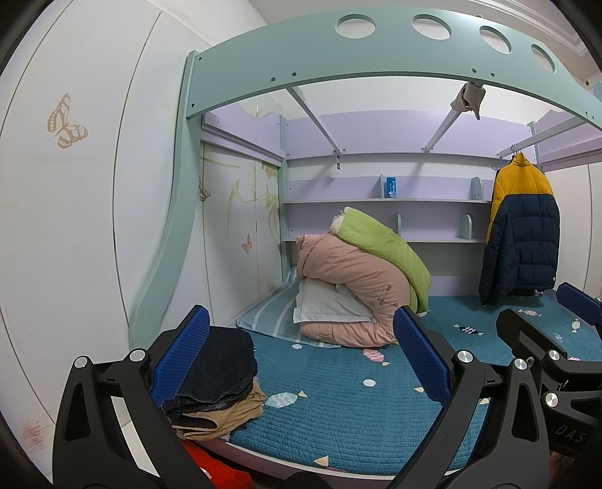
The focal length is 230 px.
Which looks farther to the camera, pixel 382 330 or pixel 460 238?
pixel 460 238

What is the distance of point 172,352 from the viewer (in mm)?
72

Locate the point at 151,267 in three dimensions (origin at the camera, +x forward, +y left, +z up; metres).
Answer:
(0.603, 0.464, -0.074)

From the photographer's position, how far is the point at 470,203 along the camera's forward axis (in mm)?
1121

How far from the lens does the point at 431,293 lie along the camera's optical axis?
4.401 feet

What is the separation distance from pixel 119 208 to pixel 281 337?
83.7 cm

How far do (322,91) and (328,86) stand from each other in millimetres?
61

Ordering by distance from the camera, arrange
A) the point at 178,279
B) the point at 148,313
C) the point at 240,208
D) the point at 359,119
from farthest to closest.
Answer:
the point at 359,119, the point at 240,208, the point at 178,279, the point at 148,313

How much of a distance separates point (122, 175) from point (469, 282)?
1.865 m

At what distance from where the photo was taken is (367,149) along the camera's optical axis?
1.328m

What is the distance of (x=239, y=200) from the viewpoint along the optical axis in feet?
3.557

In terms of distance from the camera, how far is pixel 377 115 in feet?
4.146

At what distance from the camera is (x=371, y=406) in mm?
545

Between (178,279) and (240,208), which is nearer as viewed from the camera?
(178,279)

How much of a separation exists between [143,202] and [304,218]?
1.078 m

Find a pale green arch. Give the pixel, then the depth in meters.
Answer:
[377, 72], 0.444 meters

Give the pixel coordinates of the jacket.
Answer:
(521, 228)

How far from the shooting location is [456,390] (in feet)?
0.158

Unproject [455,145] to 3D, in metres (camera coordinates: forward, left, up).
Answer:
(1.112, -0.975, 0.622)

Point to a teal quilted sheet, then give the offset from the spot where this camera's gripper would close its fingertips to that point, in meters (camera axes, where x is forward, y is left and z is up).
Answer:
[339, 406], offset (0.433, -0.117, -0.462)
